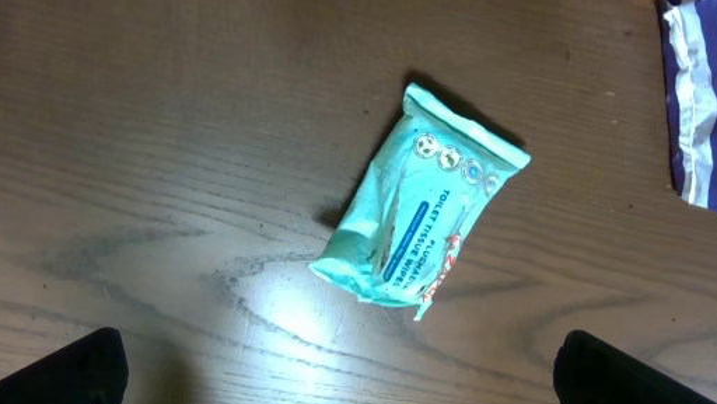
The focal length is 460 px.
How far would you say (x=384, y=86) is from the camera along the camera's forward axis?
26.6 cm

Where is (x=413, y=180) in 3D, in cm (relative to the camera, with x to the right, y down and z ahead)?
(3.0, -1.2, 24.9)

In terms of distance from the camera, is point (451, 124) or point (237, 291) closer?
point (451, 124)

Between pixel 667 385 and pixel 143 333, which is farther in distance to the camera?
pixel 143 333

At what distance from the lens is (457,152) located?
247 millimetres

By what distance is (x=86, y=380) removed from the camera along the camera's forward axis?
0.274 ft

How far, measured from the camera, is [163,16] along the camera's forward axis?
243 millimetres

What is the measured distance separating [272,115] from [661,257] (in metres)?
0.28

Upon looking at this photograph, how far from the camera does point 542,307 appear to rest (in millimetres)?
318

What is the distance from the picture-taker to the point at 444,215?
24.9 cm

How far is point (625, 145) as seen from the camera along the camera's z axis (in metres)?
0.29

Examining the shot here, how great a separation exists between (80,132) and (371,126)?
0.17 m

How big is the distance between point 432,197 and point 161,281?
176 mm

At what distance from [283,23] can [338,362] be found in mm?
220

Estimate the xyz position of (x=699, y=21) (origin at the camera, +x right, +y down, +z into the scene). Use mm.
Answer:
(183, -97, 249)

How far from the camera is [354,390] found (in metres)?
0.32

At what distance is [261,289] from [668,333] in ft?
0.95

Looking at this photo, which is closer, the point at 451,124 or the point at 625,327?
the point at 451,124

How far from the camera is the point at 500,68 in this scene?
271 millimetres

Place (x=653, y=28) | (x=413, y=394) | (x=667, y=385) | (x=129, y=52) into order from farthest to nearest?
(x=413, y=394), (x=653, y=28), (x=129, y=52), (x=667, y=385)

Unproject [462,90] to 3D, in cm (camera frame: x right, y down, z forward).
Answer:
(6.1, -6.6, 27.2)

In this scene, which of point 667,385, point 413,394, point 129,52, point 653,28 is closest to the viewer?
point 667,385

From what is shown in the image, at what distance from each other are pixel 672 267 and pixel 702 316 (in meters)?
0.05
